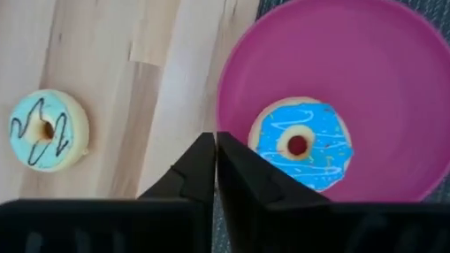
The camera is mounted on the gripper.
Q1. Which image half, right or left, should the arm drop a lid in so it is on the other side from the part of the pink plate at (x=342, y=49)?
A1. left

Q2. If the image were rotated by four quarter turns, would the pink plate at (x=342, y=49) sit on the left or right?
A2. right

